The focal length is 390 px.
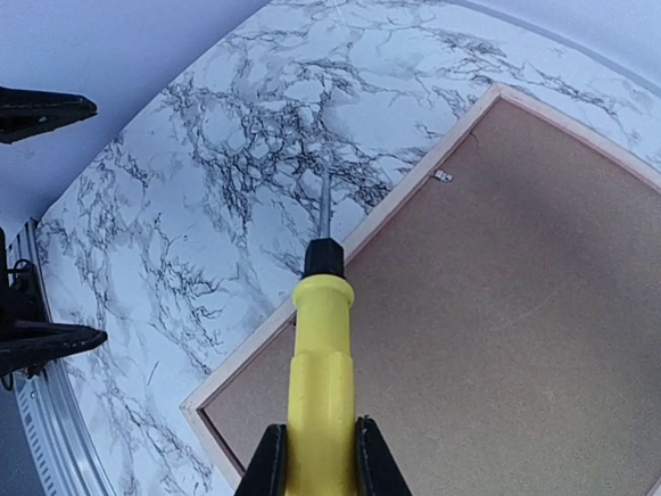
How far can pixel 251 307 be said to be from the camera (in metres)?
0.35

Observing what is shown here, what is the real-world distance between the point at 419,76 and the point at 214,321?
34.1 centimetres

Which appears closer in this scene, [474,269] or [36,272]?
[474,269]

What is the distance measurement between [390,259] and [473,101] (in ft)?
0.65

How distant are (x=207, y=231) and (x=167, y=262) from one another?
2.31 inches

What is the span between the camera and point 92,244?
47.2 centimetres

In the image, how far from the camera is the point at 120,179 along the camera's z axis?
0.51 meters

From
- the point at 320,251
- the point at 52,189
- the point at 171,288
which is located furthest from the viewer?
the point at 52,189

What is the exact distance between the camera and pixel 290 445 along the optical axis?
82 mm

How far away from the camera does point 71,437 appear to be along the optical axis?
353 mm

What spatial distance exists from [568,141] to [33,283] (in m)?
0.71

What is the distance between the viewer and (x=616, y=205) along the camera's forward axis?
10.53 inches

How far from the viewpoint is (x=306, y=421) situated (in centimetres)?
8.5

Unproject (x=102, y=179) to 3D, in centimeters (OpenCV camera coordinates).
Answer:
(-35.2, -10.6, 53.1)

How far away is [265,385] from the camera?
0.30m

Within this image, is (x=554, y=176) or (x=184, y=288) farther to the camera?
(x=184, y=288)

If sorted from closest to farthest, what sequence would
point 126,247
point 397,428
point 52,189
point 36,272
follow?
point 397,428
point 126,247
point 36,272
point 52,189

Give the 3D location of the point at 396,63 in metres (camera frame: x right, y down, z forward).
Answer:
(0.080, -0.220, 0.429)

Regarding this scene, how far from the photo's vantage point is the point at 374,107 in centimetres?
40.9

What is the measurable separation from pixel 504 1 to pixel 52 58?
666 mm

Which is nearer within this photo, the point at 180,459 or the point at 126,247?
the point at 180,459

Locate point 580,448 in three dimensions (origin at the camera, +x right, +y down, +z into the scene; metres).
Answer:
(0.173, 0.138, 0.208)

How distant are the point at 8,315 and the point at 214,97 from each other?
0.44 m
